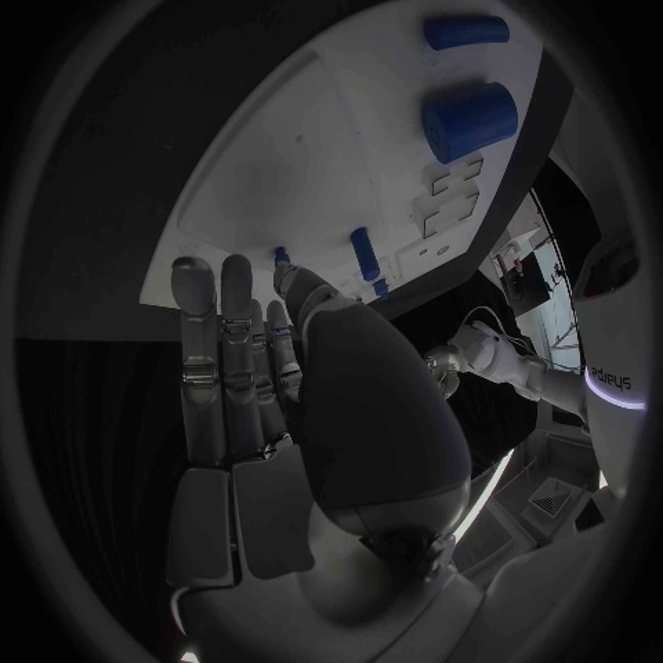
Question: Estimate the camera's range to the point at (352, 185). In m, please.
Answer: roughly 0.114 m

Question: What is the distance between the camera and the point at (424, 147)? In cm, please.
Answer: roughly 9.7 cm

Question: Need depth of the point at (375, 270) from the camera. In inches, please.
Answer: roughly 5.9 in

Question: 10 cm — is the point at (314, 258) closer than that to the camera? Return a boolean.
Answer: false

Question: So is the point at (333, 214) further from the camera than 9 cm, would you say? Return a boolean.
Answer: true

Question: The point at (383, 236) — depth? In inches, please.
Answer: roughly 7.3 in

